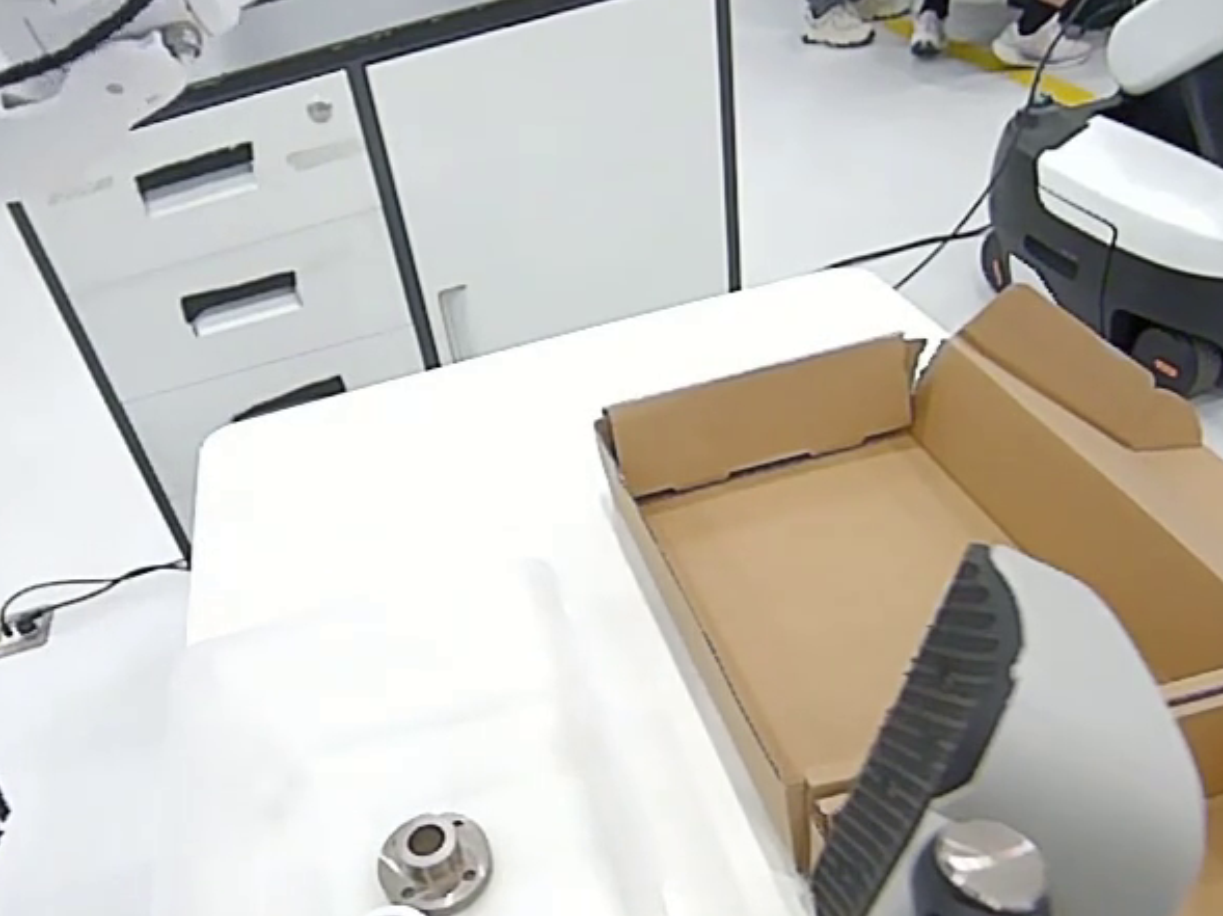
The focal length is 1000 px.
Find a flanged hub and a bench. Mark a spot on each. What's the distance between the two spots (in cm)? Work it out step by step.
Flanged hub: pixel (432, 852), depth ≈ 48.7 cm
Bench: pixel (441, 522), depth ≈ 70.8 cm
Gap across the image ≈ 17.3 cm
Depth gap = 70.8 - 48.7 = 22.1 cm
Total distance = √(gap across the image² + depth gap²) = √(17.3² + 22.1²) = 28.1 cm
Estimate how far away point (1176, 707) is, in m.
0.397
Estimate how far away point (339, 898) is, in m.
0.490
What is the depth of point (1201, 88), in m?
1.614
